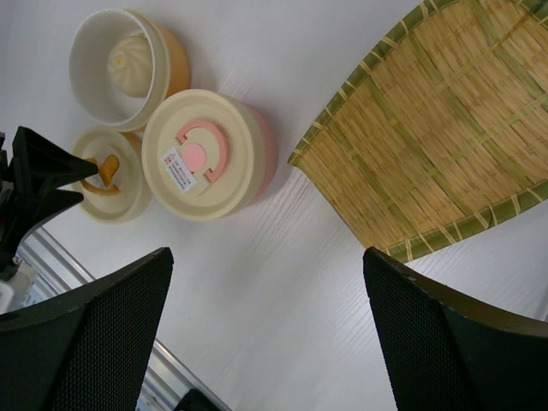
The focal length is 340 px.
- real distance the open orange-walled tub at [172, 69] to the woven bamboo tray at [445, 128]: 25.3 cm
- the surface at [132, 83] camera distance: 32.1 cm
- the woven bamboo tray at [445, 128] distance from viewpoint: 27.6 cm
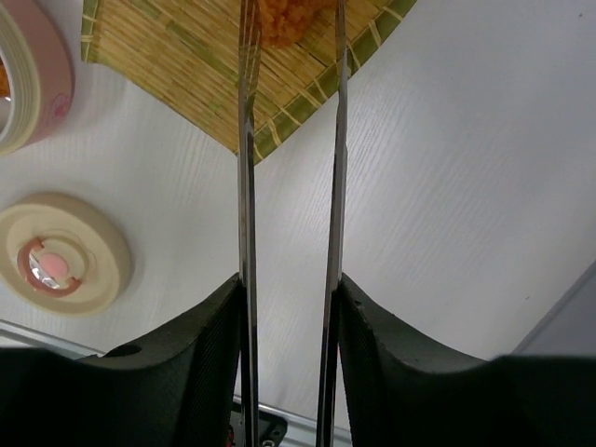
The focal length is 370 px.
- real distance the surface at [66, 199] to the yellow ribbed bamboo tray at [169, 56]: 15.4 cm
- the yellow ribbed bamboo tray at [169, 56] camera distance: 22.8 cm
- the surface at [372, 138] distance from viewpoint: 26.5 cm
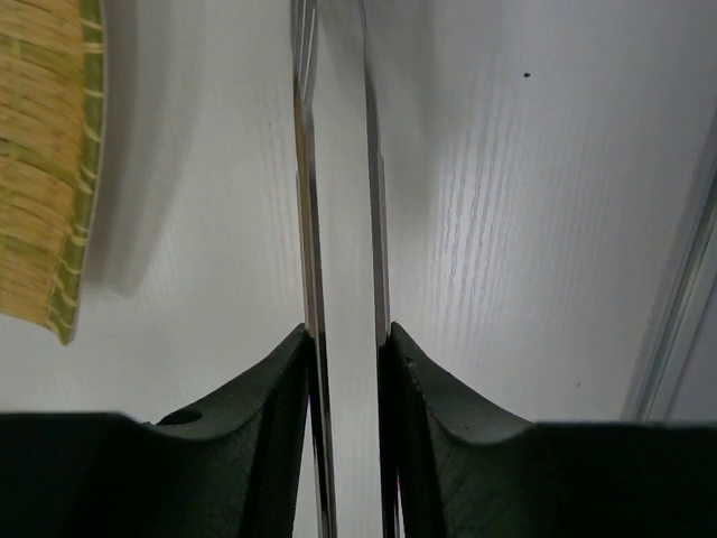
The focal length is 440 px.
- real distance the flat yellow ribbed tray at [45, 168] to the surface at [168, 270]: 7.2 cm
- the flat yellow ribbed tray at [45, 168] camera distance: 19.9 cm
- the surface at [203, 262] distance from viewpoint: 22.8 cm
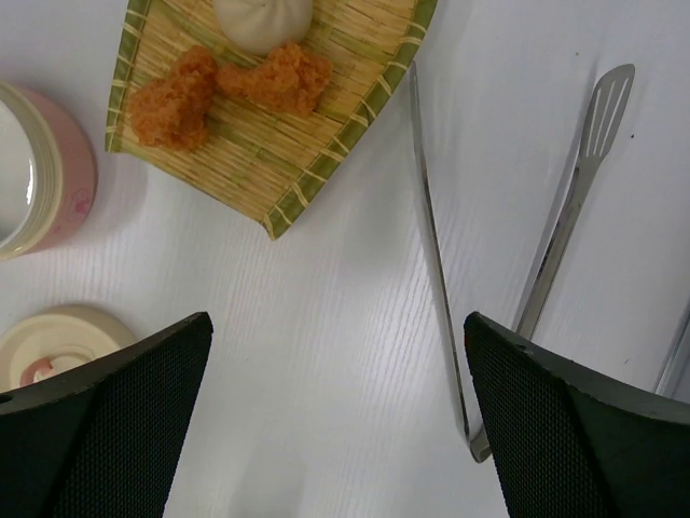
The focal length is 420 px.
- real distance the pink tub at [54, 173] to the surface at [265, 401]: 21.0 cm
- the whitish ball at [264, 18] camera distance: 24.2 cm
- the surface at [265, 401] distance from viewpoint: 32.2 cm
